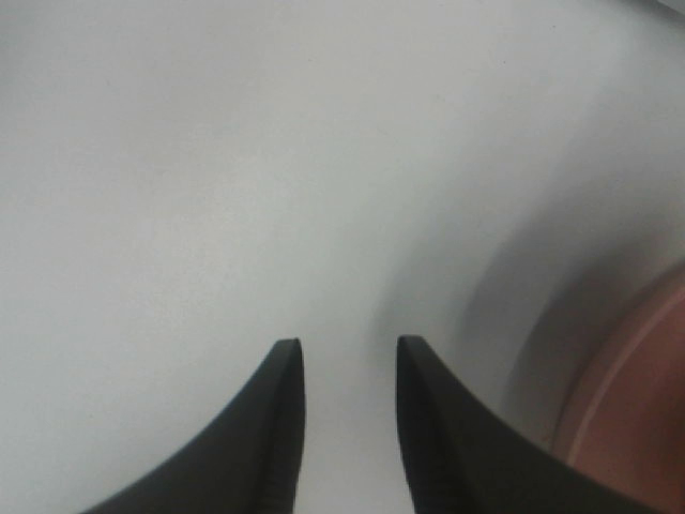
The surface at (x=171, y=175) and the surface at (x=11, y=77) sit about 72 mm from each other.
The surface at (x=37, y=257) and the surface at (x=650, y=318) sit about 219 mm from each other.
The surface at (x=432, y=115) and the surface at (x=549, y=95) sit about 43 mm from each other.
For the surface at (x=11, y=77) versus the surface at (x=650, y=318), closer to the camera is the surface at (x=650, y=318).
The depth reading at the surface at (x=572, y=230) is 198 mm.
